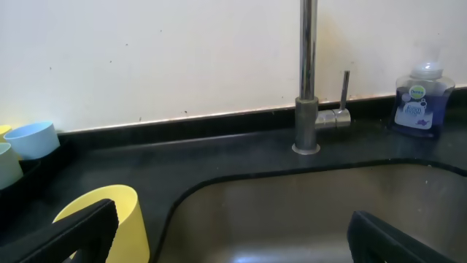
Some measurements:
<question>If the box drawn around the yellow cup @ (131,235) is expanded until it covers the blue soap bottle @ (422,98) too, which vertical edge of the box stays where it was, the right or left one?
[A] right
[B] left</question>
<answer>[B]</answer>
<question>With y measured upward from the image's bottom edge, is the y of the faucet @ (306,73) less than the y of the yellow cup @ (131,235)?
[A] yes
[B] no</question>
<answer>[B]</answer>
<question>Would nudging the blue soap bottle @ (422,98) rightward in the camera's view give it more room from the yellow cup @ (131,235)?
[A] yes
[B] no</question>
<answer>[A]</answer>
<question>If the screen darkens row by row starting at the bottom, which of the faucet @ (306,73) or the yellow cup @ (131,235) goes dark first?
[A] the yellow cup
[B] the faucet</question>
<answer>[A]</answer>
